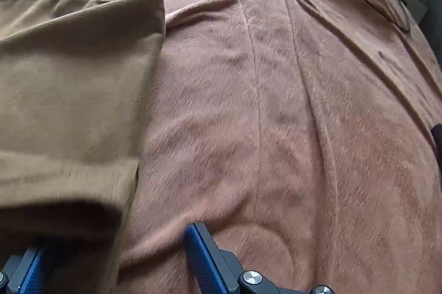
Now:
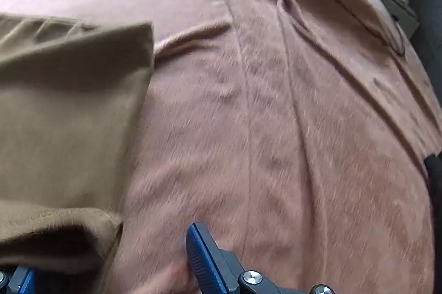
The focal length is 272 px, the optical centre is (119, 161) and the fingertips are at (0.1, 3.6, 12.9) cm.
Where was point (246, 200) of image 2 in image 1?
[257, 150]
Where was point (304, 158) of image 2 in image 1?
[310, 115]
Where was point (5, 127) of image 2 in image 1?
[27, 89]
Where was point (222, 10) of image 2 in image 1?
out of view
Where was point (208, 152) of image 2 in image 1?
[219, 107]
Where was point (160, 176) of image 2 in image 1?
[175, 126]
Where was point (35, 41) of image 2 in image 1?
[53, 16]
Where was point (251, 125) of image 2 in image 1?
[259, 84]
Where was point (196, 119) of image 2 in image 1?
[207, 79]
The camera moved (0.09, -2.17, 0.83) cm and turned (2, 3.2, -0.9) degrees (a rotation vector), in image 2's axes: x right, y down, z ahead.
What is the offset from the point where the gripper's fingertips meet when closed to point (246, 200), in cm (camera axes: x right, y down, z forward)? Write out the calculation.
Match in image 1: (257, 150)
Lens distortion: too large to triangulate
Estimated depth ≈ 14.5 cm
Right of the camera ≈ 7.4 cm
Down from the camera ≈ 2.3 cm
Offset = (right, down, depth) - fingertips = (7.4, 2.3, 14.5) - (0.1, 3.6, 12.9) = (7.3, -1.3, 1.6) cm
Would closing now pinch that exact spot? no
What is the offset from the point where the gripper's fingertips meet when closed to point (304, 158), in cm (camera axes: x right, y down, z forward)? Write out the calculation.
Match in image 1: (310, 115)
Lens distortion: too large to triangulate
Estimated depth ≈ 15.4 cm
Right of the camera ≈ 12.6 cm
Down from the camera ≈ -0.2 cm
Offset = (right, down, depth) - fingertips = (12.6, -0.2, 15.4) - (0.1, 3.6, 12.9) = (12.5, -3.8, 2.5) cm
Would closing now pinch that exact spot? no
